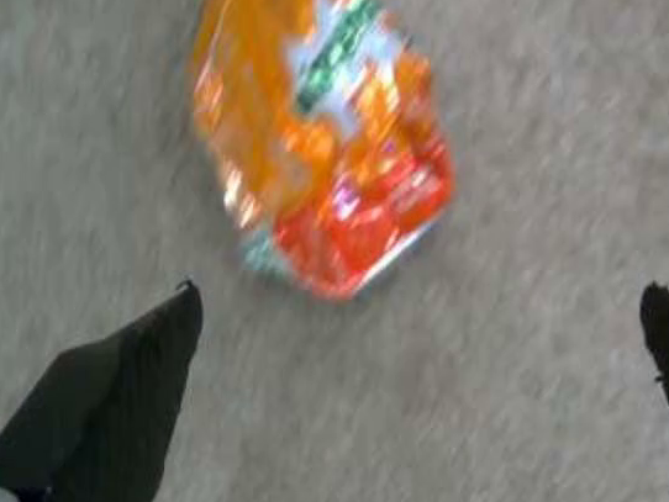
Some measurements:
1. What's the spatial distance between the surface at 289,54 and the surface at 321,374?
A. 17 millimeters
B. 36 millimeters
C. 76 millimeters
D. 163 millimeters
C.
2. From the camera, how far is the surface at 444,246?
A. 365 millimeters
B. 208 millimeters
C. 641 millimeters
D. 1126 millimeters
B.
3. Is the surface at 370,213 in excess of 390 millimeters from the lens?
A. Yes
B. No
B.
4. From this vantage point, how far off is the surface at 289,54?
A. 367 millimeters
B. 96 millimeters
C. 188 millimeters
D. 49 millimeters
C.
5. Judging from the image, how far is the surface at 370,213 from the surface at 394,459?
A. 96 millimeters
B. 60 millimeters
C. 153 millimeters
B.
